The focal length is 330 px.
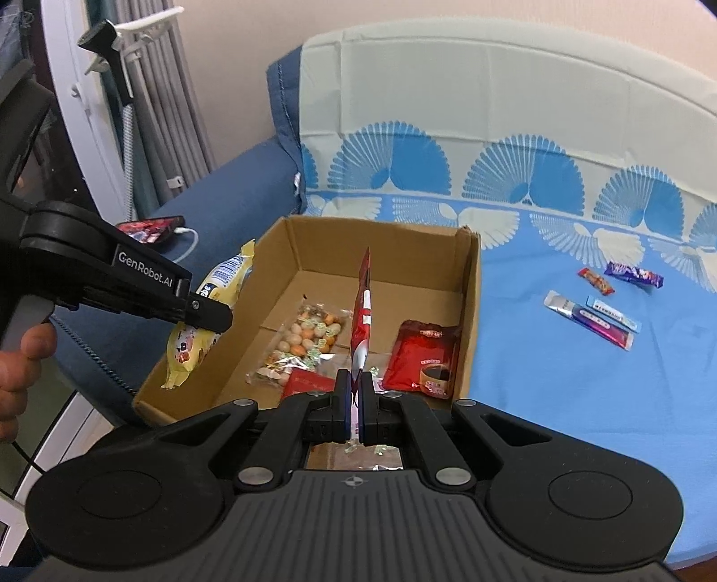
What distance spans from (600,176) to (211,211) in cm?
76.4

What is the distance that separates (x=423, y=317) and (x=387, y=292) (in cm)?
7.1

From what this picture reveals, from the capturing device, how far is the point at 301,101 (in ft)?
2.106

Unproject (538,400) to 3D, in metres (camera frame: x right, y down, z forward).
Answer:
(0.218, 0.119, 0.345)

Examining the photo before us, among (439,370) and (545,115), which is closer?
(439,370)

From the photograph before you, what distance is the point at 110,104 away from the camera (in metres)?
0.649

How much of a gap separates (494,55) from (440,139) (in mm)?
221

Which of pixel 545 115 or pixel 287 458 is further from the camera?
pixel 545 115

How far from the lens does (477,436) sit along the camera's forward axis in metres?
0.072

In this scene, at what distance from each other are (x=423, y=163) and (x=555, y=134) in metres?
0.292

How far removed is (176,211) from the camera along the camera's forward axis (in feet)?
1.666

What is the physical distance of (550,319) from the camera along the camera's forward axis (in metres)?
0.432

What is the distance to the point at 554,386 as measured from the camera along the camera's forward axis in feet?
1.160

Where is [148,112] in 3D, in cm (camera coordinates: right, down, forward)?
(-54.3, -49.0, 64.9)

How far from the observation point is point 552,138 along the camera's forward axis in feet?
1.756

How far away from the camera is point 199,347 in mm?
191

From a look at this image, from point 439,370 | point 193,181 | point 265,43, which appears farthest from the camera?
point 193,181

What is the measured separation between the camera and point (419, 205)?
688 millimetres

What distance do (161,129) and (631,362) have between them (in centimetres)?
123.0

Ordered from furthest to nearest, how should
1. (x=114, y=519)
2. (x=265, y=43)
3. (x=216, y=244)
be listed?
(x=265, y=43) > (x=216, y=244) > (x=114, y=519)

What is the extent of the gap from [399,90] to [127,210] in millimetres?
729

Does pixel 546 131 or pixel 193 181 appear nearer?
pixel 546 131

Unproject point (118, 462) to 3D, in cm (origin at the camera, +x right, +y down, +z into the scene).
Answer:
(-5.0, 3.4, 5.1)
